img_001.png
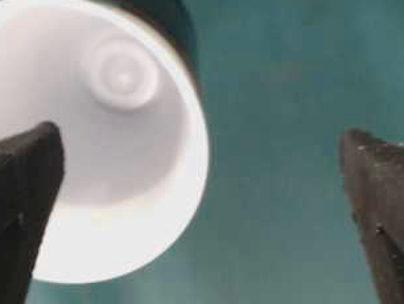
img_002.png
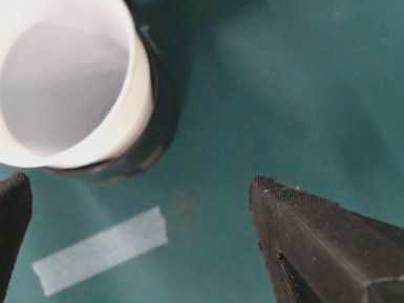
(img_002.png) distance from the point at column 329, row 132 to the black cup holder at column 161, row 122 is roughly 8.5 cm
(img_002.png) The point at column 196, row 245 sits 33.2 cm from the camera.
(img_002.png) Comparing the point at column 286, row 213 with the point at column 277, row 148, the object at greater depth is the point at column 277, row 148.
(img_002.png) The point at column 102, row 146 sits 26.5 cm from the camera.
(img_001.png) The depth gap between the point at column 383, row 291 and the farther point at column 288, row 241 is 22.1 cm.
